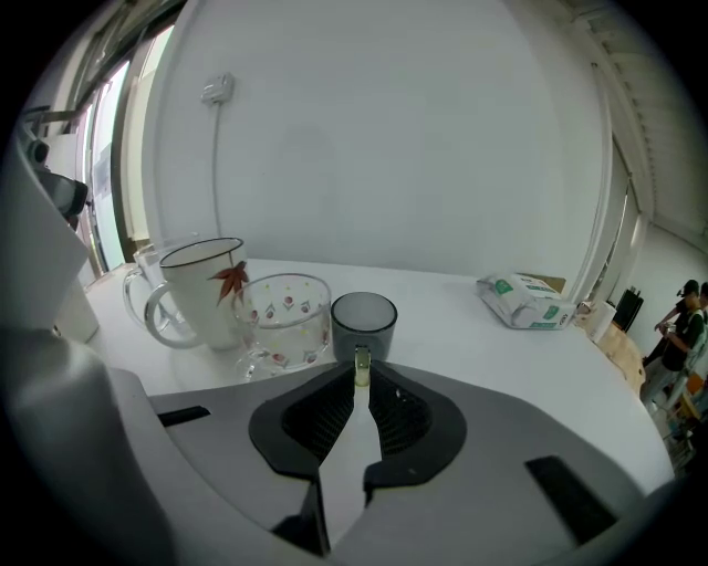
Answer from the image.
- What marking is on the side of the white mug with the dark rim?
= It has a reddish-brown leaf printed on it.
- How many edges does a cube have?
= A cube has 12 edges.
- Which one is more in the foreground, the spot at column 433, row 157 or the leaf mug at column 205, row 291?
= leaf mug at column 205, row 291
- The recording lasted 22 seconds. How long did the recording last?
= It lasted 22 seconds.
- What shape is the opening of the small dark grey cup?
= Its opening is round.
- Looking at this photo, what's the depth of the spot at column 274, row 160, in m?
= 0.348
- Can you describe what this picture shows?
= A gripper is in front of a white table holding several cups and mugs and a white and green packet, with a plain wall behind and people off to the right.
